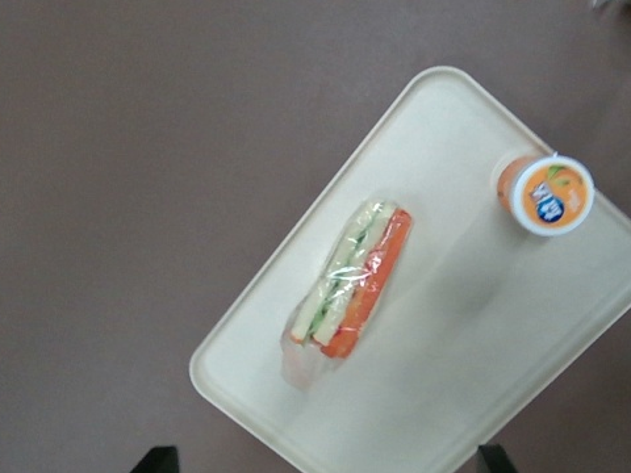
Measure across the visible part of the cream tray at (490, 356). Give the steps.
Actual size ≈ 26.9 cm
Edges: (307, 212), (529, 402)
Size in pixels = √((529 - 307)² + (402 - 212)²) = 292 px
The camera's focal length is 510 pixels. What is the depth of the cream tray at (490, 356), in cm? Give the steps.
Distance = focal length · actual size / size in pixels = 510 · 26.9 / 292 = 47.0 cm
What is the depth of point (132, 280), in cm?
47.8
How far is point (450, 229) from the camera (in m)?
0.438
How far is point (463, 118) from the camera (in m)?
0.413
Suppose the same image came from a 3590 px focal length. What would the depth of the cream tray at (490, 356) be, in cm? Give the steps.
Distance = focal length · actual size / size in pixels = 3590 · 26.9 / 292 = 330.7 cm
